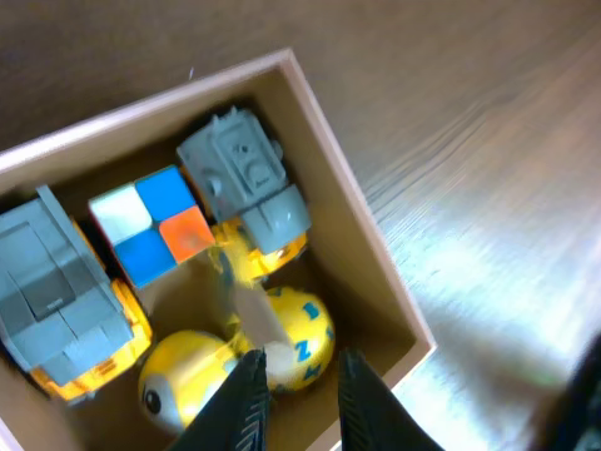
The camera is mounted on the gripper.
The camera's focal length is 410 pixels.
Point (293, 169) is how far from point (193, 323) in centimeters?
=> Roughly 12.1cm
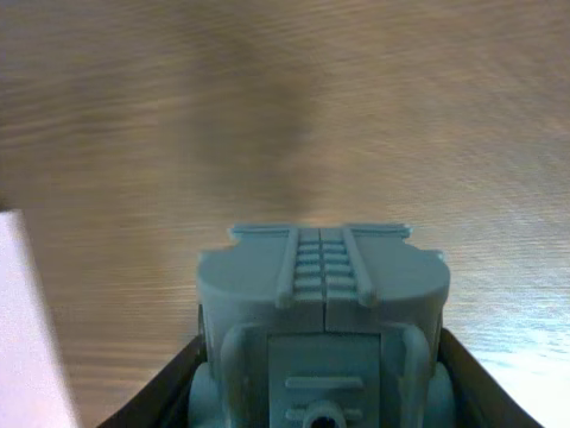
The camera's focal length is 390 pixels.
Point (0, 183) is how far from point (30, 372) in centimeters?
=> Roughly 13.2cm
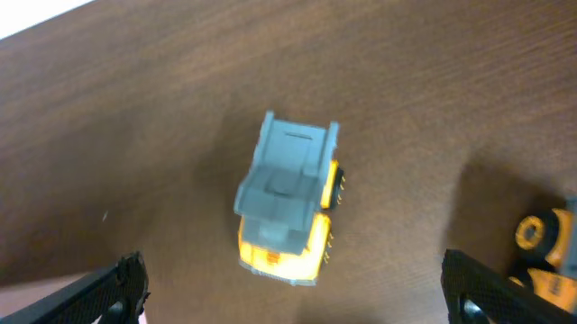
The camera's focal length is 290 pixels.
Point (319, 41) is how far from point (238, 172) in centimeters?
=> Roughly 13.9cm
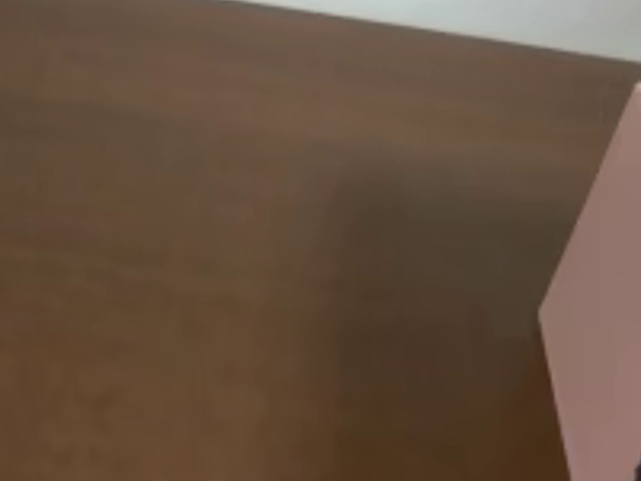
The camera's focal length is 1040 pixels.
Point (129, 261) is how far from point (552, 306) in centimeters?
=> Roughly 15.7cm
